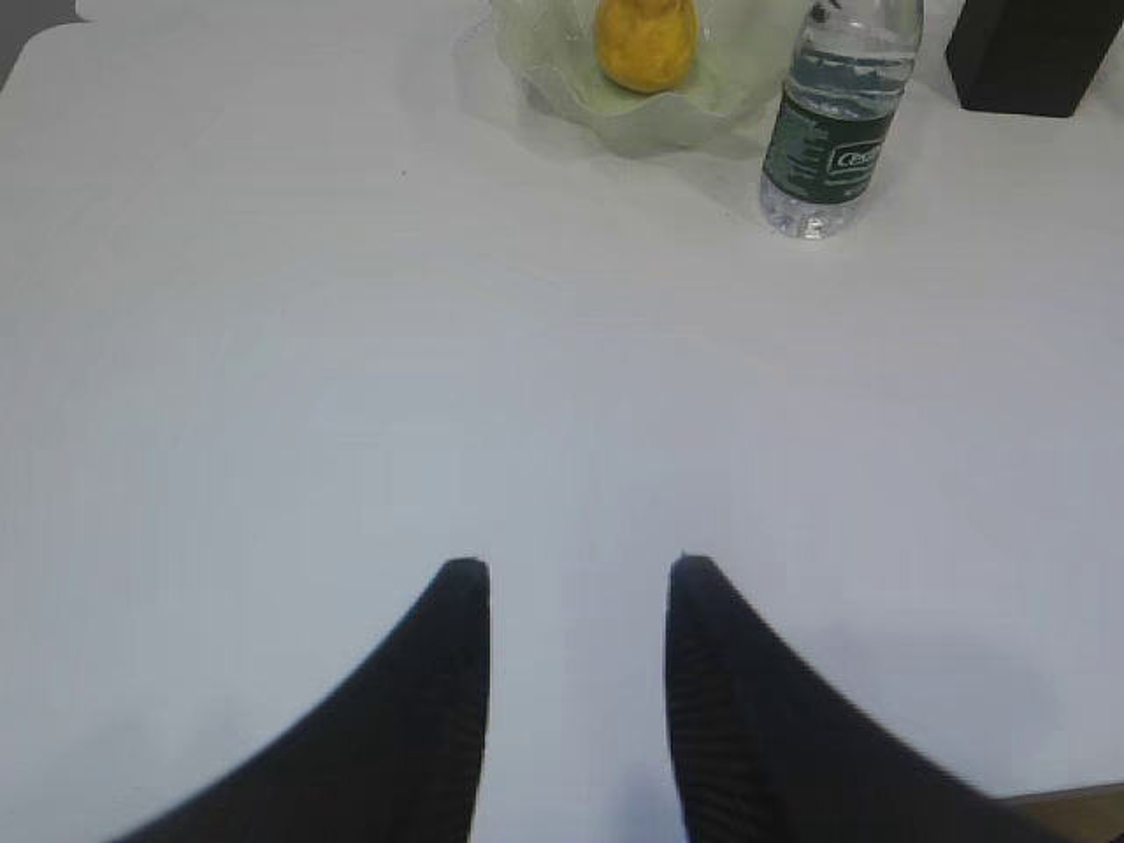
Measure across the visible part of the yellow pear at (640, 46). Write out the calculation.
Real size ≈ 6.2 cm
Edge pixels: (598, 46), (694, 46)
Size in pixels = 694 − 598 = 96 px
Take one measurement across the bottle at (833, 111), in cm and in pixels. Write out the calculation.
Real size ≈ 5.5 cm
Edge pixels: (782, 97), (887, 127)
Size in pixels = √((887 − 782)² + (127 − 97)²) = 109 px
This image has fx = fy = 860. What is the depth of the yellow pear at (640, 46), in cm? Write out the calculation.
Distance from the camera = focal length × real size ÷ size in pixels = 860 × 6.2 ÷ 96 = 55.5 cm
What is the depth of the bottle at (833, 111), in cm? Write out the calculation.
Distance from the camera = focal length × real size ÷ size in pixels = 860 × 5.5 ÷ 109 = 43.4 cm
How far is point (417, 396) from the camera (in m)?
0.42
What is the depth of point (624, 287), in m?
0.47
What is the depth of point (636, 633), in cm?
34.7
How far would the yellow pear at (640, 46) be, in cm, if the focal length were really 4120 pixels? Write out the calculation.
Distance from the camera = focal length × real size ÷ size in pixels = 4120 × 6.2 ÷ 96 = 266.1 cm
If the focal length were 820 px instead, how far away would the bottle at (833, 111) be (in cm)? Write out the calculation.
Distance from the camera = focal length × real size ÷ size in pixels = 820 × 5.5 ÷ 109 = 41.4 cm
